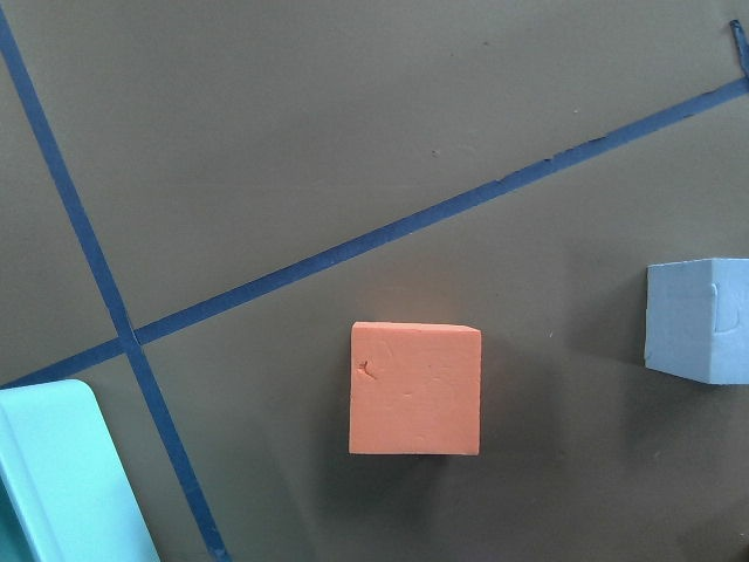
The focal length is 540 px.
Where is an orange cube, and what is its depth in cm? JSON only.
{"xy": [414, 371], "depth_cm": 26.2}
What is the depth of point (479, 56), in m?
0.325
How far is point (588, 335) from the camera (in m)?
0.323
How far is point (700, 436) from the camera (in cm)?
32.2
